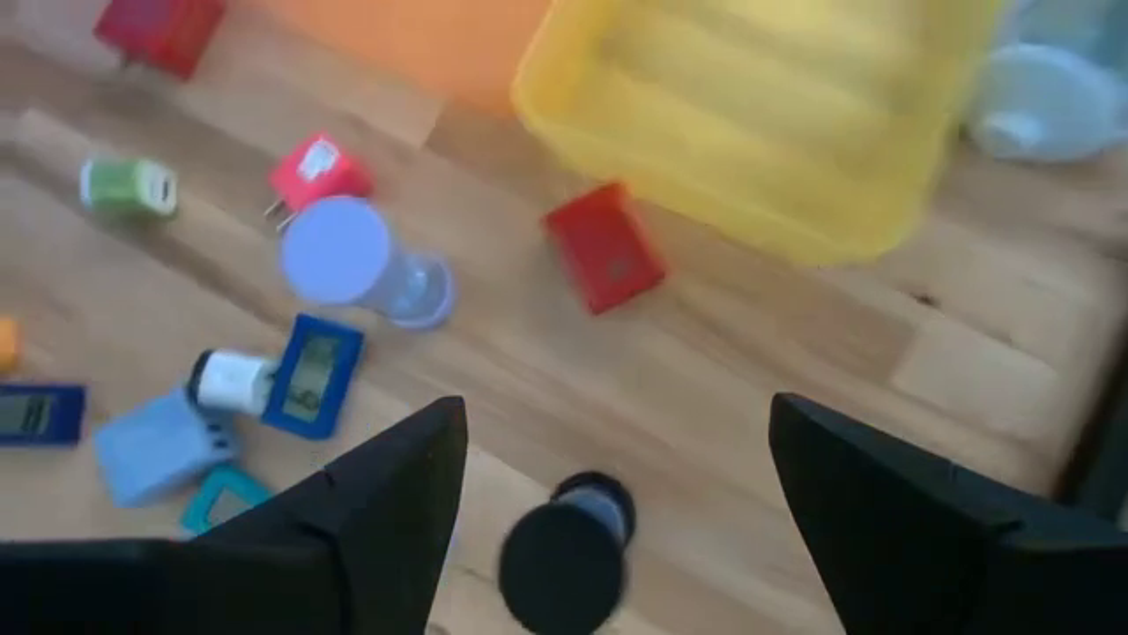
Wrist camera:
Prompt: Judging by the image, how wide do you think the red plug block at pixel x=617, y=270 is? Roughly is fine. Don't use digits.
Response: forty millimetres

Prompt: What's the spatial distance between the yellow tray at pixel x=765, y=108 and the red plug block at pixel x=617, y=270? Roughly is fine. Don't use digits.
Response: one hundred thirty-two millimetres

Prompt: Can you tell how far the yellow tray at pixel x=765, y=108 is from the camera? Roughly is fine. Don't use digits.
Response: three hundred nineteen millimetres

